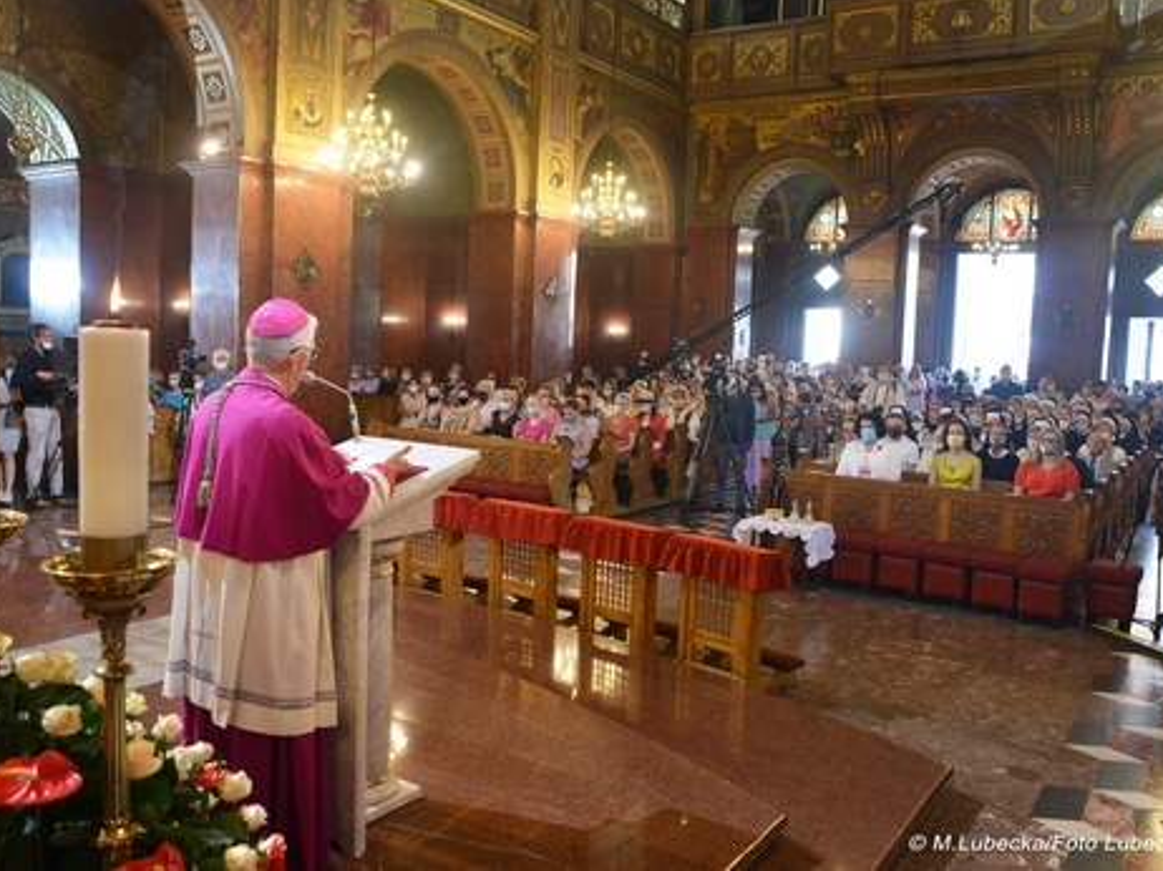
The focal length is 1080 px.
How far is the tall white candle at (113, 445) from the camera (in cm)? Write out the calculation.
Endpoints: (111, 325), (111, 539)
Physical size ≈ 28.3 cm
Size in the image = 539 − 325 = 214 px
Depth = focal length × physical size ÷ size in the image = 1080 × 28.3 ÷ 214 = 142.8 cm
